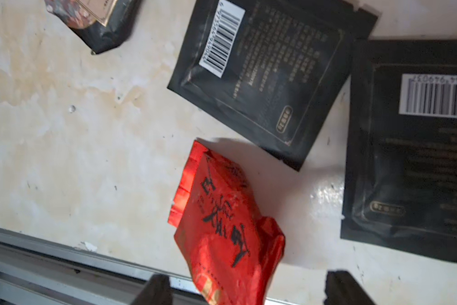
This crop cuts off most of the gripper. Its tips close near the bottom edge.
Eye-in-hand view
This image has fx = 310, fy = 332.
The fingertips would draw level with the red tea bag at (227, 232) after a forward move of 4 centimetres.
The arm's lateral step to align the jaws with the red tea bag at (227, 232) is 1 centimetre left.
